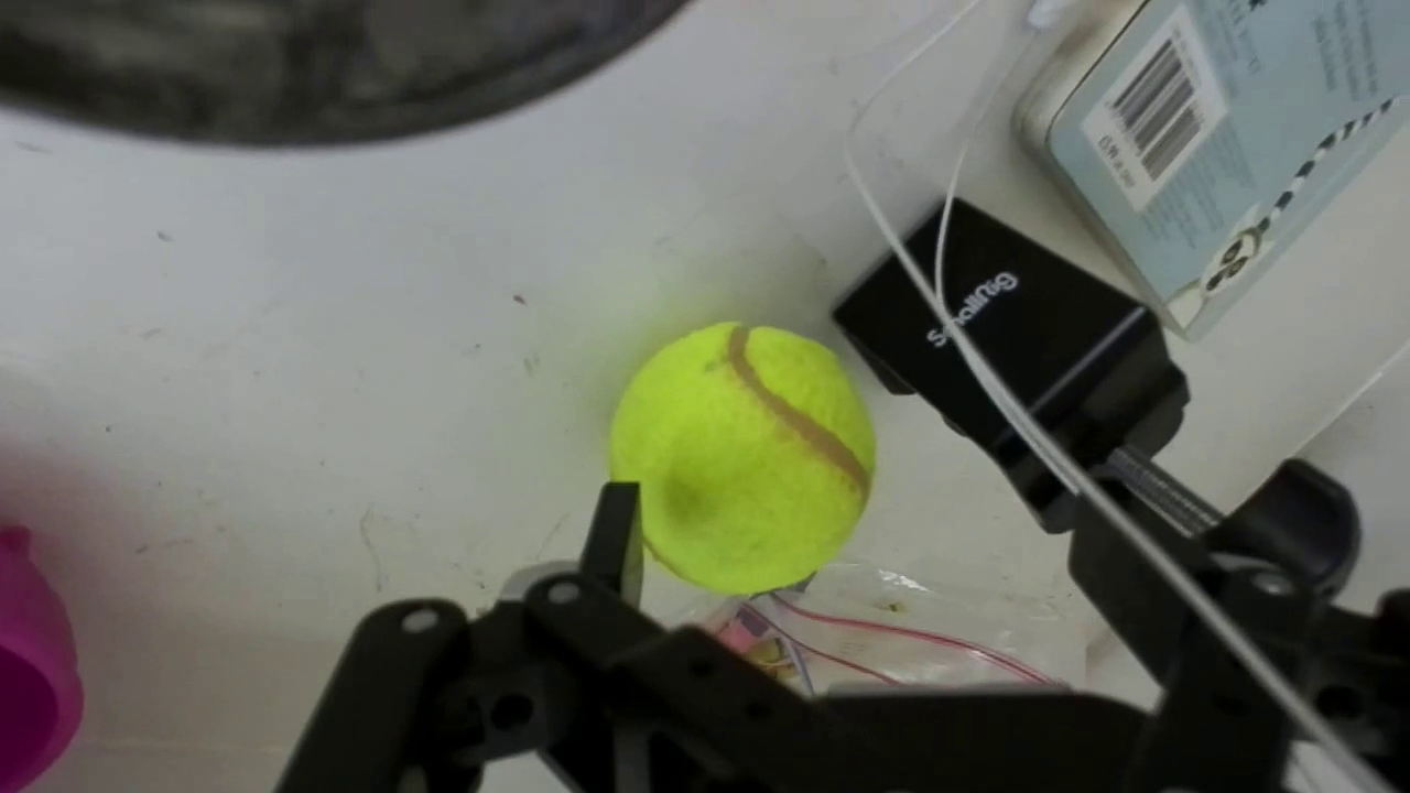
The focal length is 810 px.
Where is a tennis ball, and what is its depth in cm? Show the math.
Position in the image: (743, 458)
Endpoints: (684, 336), (807, 578)
Span in pixels = sqrt((807 - 684)^2 + (578 - 336)^2) = 271 px
Physical span ≈ 6.0 cm
Depth = focal length * physical span / span in pixels = 810 * 6.0 / 271 = 17.9 cm
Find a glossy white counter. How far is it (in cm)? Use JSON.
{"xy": [387, 285], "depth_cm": 15.7}
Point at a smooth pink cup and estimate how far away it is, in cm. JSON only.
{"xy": [34, 628], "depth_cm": 13.2}
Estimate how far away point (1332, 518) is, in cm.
15.7
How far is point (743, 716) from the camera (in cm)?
8.4
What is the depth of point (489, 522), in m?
0.207
